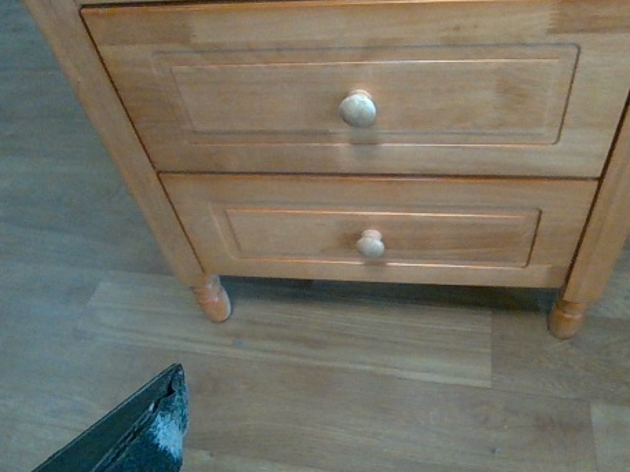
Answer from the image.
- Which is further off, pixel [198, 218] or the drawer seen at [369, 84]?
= pixel [198, 218]
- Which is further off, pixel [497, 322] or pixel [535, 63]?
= pixel [497, 322]
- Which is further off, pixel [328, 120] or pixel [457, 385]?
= pixel [457, 385]
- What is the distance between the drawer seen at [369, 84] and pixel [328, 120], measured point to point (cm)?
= 4.5
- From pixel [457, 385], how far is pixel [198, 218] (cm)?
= 33.0
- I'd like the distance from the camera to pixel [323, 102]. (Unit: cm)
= 40.6
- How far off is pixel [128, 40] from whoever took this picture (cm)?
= 39.6
